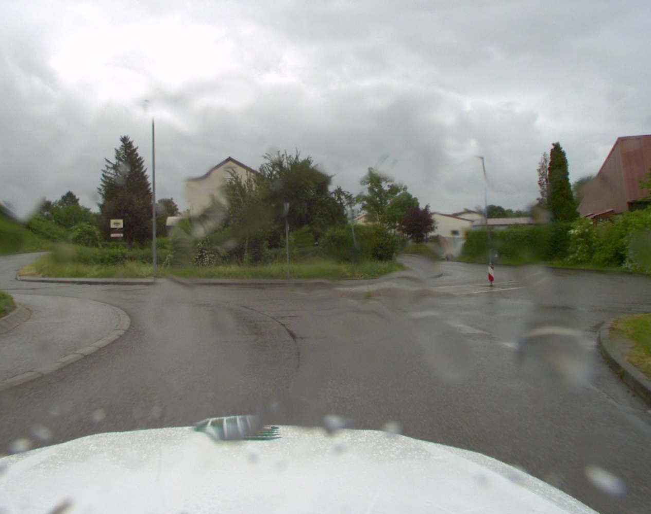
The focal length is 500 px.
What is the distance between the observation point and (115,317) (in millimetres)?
9074

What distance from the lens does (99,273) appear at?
23.2 metres

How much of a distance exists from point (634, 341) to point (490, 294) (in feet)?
27.0

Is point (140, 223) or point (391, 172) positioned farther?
point (391, 172)

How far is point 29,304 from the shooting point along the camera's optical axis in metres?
10.9

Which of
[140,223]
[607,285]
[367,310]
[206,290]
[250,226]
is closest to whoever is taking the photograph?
[367,310]

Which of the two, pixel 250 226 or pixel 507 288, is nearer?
pixel 507 288

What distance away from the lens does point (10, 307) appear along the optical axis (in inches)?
354

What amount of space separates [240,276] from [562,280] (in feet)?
41.3

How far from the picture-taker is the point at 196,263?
25.4m

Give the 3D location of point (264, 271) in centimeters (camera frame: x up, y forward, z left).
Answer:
(-62, 2251, 292)

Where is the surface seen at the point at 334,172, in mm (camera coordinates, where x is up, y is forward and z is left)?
(6126, 37082, -306)

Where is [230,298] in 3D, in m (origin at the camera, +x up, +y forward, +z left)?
(-1.11, 13.37, 2.68)

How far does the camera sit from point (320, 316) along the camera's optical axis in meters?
10.1

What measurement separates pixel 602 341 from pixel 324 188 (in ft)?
97.7

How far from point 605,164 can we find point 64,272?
3712 centimetres

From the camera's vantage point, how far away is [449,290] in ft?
54.9

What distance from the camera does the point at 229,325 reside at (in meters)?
8.52

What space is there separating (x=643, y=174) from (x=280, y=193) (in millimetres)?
22367

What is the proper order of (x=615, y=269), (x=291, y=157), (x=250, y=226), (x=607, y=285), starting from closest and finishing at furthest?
(x=607, y=285), (x=250, y=226), (x=615, y=269), (x=291, y=157)

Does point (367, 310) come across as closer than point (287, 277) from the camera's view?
Yes

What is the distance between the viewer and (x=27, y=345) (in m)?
6.29

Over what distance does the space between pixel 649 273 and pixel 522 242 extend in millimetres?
13383
